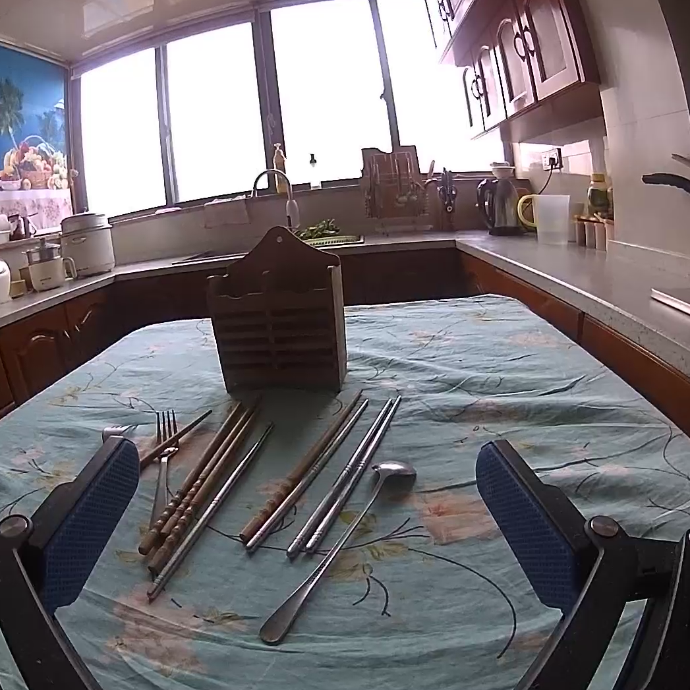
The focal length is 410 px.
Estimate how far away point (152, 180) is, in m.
2.000
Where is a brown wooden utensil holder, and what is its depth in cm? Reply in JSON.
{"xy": [276, 308], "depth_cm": 40.8}
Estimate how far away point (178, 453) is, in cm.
32.5
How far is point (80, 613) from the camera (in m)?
0.153
